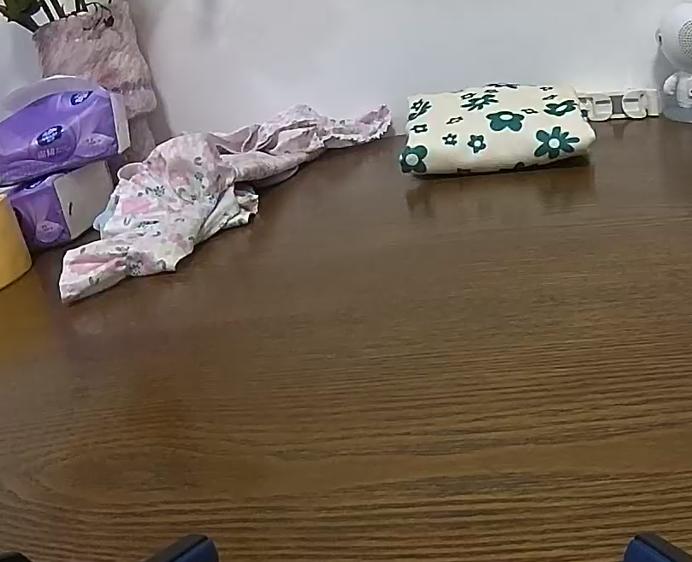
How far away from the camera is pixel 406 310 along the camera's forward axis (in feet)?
1.009

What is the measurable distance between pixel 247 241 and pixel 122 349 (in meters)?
0.147

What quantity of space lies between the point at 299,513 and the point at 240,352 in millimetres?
122

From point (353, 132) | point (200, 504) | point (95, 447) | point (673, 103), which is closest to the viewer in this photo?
point (200, 504)

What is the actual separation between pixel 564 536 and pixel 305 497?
8.5 centimetres

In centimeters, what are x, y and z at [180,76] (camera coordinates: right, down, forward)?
(-21.4, -26.6, 77.6)

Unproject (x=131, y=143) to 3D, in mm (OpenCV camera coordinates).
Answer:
(-256, -169, 720)

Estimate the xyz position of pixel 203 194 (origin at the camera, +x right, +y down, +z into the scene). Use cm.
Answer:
(-11.4, -7.0, 49.8)

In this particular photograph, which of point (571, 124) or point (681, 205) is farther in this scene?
point (571, 124)

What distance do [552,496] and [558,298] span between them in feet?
0.425

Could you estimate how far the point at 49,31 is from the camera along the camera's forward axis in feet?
2.132

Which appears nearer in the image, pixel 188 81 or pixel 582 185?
pixel 582 185

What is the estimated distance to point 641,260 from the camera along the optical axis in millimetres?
308

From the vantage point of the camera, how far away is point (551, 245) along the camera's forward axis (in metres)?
0.345

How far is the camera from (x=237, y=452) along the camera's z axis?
23.0cm

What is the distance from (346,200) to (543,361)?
0.290m

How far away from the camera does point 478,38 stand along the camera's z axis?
2.239ft

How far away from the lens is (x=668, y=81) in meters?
0.621

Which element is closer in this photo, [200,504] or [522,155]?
[200,504]

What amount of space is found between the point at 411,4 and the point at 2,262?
19.96 inches

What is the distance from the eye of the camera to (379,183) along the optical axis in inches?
21.00

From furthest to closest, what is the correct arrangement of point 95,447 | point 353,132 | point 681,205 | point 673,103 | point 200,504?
point 353,132 > point 673,103 > point 681,205 > point 95,447 > point 200,504

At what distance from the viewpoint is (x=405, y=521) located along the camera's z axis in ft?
0.589
